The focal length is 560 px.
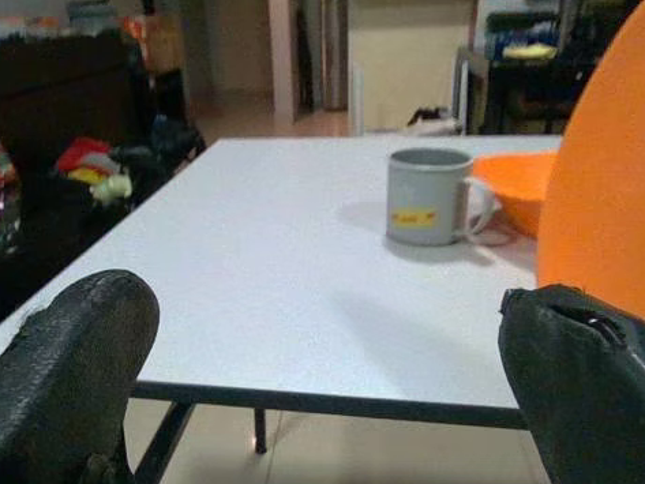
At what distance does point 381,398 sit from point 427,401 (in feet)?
0.089

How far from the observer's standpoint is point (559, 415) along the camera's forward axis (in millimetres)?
81

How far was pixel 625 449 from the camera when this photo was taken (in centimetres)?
7.0

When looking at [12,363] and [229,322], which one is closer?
[12,363]

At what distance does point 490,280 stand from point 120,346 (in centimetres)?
42.9

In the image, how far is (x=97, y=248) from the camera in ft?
1.814

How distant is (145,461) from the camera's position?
0.573 metres

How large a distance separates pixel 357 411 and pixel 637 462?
10.92 inches

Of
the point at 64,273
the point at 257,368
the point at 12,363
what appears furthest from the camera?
the point at 64,273

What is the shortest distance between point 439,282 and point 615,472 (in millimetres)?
404

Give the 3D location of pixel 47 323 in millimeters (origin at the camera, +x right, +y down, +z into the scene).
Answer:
(-36, 11, 70)

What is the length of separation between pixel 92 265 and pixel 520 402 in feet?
1.602

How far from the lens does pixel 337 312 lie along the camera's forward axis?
428 millimetres

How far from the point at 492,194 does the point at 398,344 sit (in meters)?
0.216

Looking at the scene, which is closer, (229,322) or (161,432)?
(229,322)

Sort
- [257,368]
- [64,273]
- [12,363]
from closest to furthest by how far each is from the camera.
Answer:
[12,363], [257,368], [64,273]

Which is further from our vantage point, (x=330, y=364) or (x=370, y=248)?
(x=370, y=248)

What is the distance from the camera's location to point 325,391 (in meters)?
0.341

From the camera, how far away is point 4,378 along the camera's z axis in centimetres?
6.2

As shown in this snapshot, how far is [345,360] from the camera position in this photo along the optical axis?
371mm

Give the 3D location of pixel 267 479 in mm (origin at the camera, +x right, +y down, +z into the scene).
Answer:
(-103, 445, 1019)

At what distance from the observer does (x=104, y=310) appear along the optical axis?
0.076 m

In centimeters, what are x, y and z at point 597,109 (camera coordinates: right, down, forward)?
(11.8, -5.7, 24.8)
